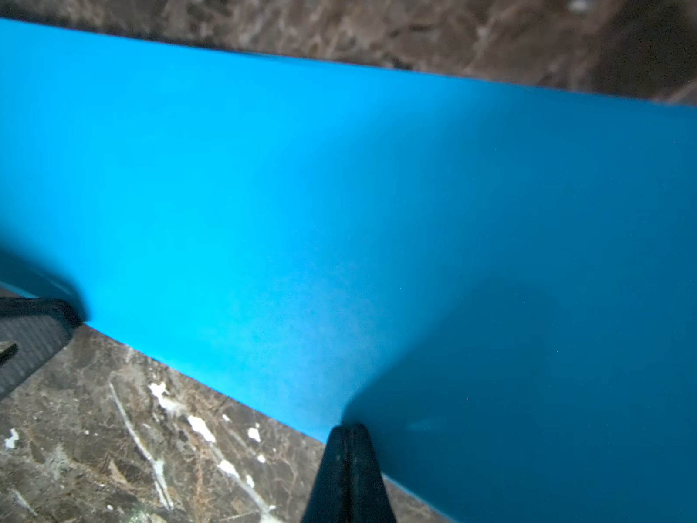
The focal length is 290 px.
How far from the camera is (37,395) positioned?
0.164 m

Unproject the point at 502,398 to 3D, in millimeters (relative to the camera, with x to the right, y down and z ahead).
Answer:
(39, 32, 74)

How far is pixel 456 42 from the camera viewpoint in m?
0.064

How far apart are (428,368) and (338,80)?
0.072m

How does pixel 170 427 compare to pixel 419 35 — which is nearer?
pixel 419 35

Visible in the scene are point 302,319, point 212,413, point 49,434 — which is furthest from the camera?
point 49,434

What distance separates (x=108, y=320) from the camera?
120mm

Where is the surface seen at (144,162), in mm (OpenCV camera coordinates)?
(-65, -29, 93)

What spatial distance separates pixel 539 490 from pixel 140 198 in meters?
0.142

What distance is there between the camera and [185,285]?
9.9cm

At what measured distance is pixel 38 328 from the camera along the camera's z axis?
110 millimetres

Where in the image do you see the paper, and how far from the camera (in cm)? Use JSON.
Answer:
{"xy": [340, 181], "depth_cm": 7.7}

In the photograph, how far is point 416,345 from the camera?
7.8 centimetres

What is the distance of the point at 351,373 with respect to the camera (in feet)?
0.282

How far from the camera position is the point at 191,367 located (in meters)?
0.109

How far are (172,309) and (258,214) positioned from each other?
5.1cm

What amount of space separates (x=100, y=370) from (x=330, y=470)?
0.429ft

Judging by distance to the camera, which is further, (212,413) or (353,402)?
(212,413)
